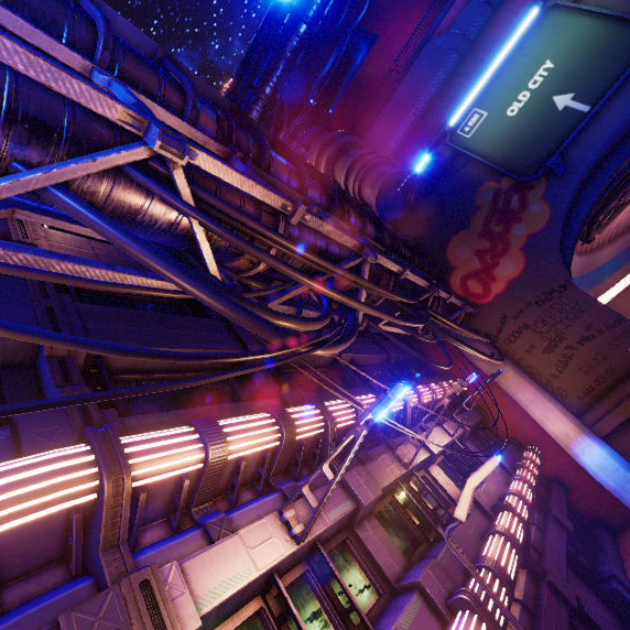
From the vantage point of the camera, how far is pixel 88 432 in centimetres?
443

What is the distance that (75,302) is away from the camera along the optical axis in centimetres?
730

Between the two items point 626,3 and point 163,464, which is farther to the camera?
point 626,3

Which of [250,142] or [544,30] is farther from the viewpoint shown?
[544,30]

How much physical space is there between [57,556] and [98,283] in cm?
338

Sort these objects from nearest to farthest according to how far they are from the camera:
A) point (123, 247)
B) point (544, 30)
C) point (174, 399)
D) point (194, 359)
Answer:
point (194, 359), point (123, 247), point (174, 399), point (544, 30)

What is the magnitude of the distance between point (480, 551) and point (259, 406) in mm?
6447

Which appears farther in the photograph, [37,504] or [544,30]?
[544,30]

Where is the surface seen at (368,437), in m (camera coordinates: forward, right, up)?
(10.79, 1.61, -3.76)

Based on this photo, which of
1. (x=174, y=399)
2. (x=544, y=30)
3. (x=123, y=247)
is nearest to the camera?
(x=123, y=247)

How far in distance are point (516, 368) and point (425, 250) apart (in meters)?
8.17

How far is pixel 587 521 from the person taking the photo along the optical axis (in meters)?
17.1

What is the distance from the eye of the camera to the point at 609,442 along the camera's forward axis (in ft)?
49.9

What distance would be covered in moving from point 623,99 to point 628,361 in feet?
38.8

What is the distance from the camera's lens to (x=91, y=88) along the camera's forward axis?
3.29 metres

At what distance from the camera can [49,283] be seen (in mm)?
6462

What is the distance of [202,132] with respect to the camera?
249 inches

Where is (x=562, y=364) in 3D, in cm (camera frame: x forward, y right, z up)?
(1676, 1146, -229)

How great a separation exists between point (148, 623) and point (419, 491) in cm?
833

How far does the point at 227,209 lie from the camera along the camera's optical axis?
474 cm

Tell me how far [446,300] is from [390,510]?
324 inches

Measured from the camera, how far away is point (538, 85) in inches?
709

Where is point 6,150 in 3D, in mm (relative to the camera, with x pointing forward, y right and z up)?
(3280, -2950, 1568)
